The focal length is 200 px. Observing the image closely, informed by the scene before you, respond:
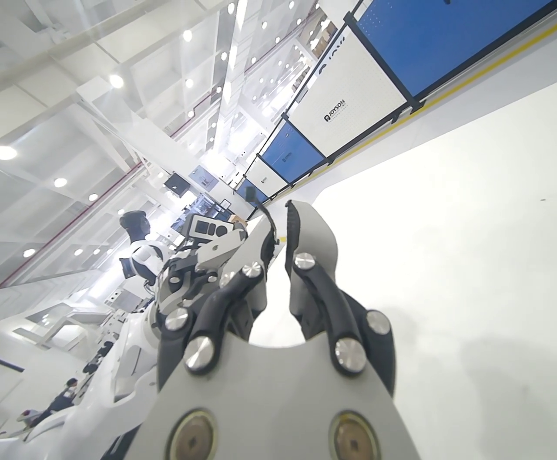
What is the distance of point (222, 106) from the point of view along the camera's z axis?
559.4 centimetres

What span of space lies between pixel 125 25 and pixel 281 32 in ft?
13.524

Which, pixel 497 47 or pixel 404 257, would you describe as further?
pixel 497 47

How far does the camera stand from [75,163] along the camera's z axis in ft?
12.795

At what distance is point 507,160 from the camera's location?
255mm

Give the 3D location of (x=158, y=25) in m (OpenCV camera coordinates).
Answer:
(-2.222, -3.187, 3.245)

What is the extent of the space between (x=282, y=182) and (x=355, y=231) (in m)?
4.161

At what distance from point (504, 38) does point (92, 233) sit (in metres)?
7.931

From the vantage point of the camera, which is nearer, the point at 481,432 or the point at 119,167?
the point at 481,432

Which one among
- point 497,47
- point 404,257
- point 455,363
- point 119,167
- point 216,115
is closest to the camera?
point 455,363

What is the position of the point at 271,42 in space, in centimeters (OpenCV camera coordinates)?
(-56.8, -496.0, 555.8)

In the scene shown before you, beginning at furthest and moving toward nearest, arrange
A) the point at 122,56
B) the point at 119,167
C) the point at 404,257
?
the point at 119,167, the point at 122,56, the point at 404,257

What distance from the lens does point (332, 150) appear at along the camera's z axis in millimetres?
3211

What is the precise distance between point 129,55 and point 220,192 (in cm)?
264.3

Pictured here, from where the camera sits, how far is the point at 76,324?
3.672 meters

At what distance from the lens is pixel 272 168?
4.316 meters

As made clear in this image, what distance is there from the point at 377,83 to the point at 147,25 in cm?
384.8

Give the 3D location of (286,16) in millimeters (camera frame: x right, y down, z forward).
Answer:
(-113, -5519, 5378)

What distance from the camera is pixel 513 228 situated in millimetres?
203

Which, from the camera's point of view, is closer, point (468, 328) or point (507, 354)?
point (507, 354)

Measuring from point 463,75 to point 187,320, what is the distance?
2.919 m

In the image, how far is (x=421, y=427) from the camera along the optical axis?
0.546 feet

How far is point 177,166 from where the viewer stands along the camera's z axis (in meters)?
3.926
